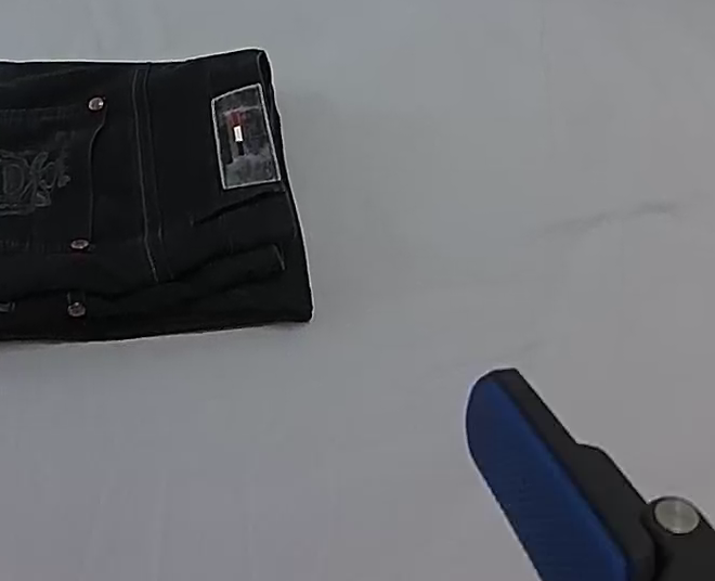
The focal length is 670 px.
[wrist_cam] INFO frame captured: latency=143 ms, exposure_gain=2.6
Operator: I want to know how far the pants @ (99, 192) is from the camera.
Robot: About 36 centimeters.
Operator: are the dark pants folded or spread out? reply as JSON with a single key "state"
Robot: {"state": "folded"}
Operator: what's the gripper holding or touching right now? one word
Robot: nothing
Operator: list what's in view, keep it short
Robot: black pants, pale fabric surface, blue and black gripper finger
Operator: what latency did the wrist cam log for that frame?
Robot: 143 ms
